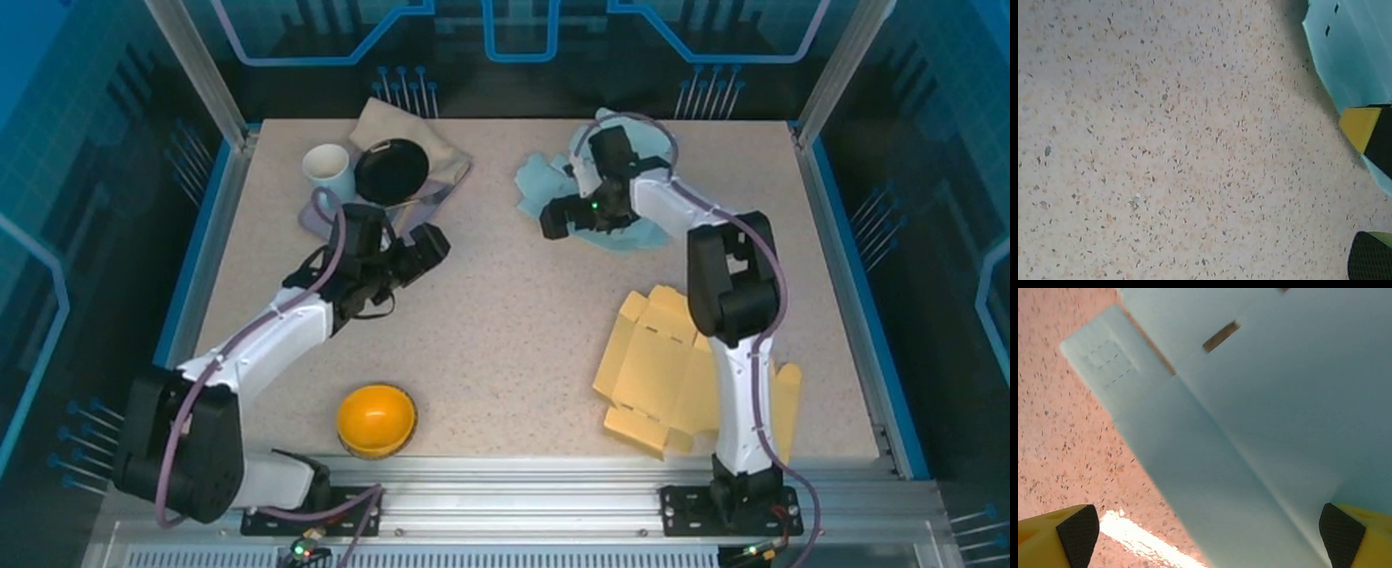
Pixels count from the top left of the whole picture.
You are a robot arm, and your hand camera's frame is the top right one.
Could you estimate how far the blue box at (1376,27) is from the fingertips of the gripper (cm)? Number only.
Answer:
44.5
